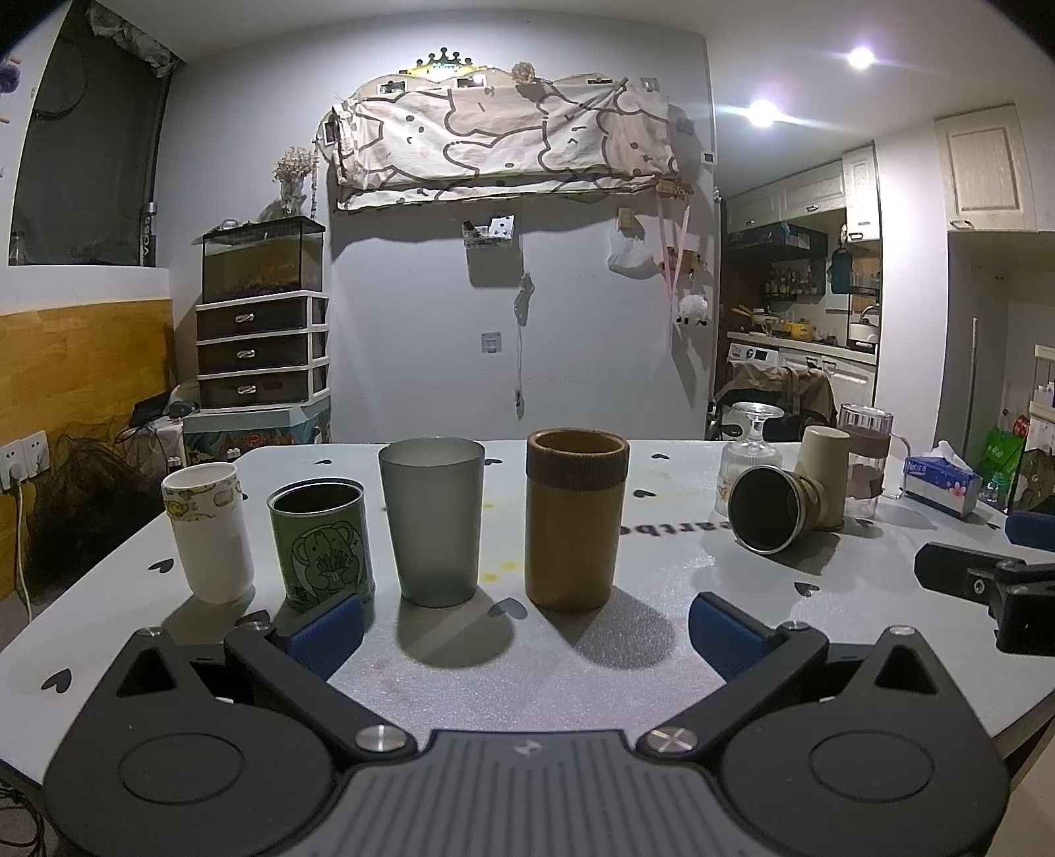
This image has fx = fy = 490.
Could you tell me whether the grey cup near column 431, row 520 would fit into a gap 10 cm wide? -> yes
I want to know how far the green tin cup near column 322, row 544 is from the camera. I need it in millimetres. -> 320 mm
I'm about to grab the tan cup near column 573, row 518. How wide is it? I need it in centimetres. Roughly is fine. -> 7 cm
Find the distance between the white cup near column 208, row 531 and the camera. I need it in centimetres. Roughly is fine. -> 31 cm
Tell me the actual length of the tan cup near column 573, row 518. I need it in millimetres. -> 139 mm
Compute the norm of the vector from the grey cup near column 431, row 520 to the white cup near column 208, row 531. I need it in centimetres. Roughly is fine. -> 17 cm
